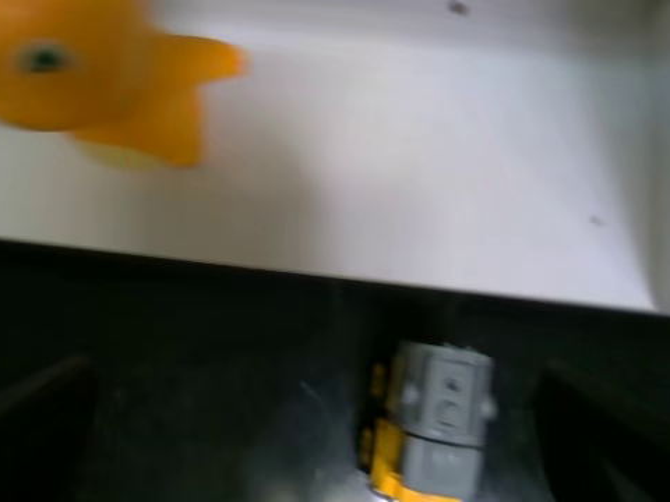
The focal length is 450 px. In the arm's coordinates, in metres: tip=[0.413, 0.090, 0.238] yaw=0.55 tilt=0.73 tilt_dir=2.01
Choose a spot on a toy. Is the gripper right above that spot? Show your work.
Toy: at (64, 64)
Going straight down, the gripper lands at: (278, 387)
Offset right in the picture ≈ -0.071 m
Offset up in the picture ≈ 0.100 m
Picture right, in the arm's axes = (cos(yaw), sin(yaw)) = (cos(0.55), sin(0.55)) = (0.853, 0.523)
Picture up, in the arm's axes = (-sin(yaw), cos(yaw)) = (-0.523, 0.853)
Move = offset right · picture right + offset up · picture up = -0.071 · (0.853, 0.523) + 0.100 · (-0.523, 0.853) = (-0.113, 0.048) m
New position = tip + move = (0.413, 0.090) + (-0.113, 0.048) = (0.300, 0.138) m
Distance to move = √((-0.113)² + 0.048²) = 0.123 m
Lined up (within 0.02 m)? 0.123 ≥ 0.02, so no
